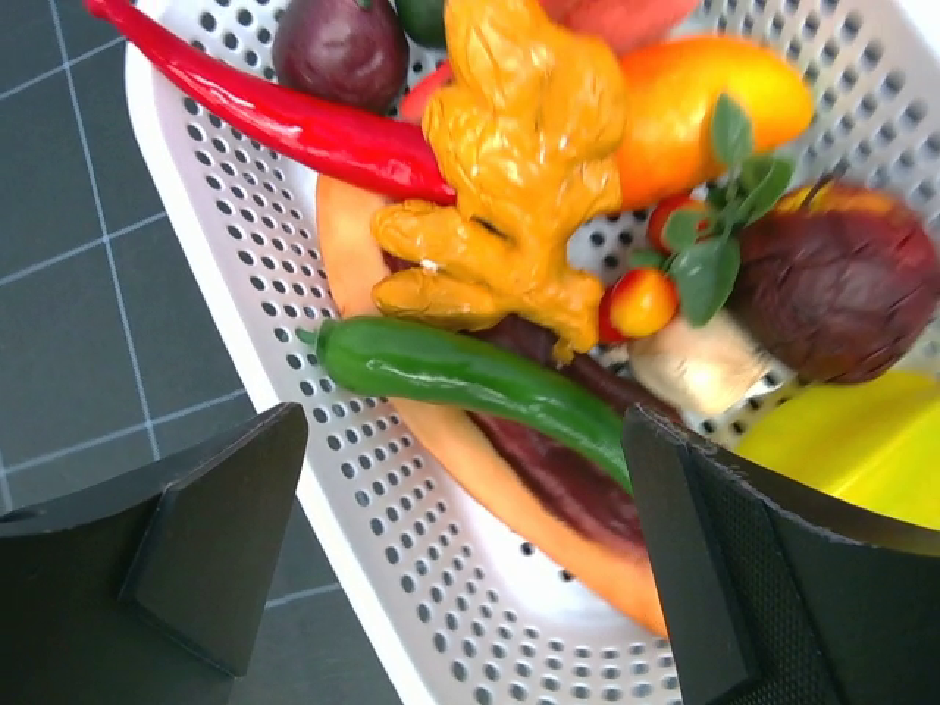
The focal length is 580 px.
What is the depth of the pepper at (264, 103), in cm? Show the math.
Actual size ≈ 12.4 cm
Opposite edges: (137, 48), (446, 183)
Apparent size = √((446 − 137)² + (183 − 48)²) = 337 px
Depth = focal length × actual size ÷ apparent size = 580 × 12.4 ÷ 337 = 21.3 cm
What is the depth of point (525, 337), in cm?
23.5
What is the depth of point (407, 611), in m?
0.197
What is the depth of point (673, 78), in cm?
19.8
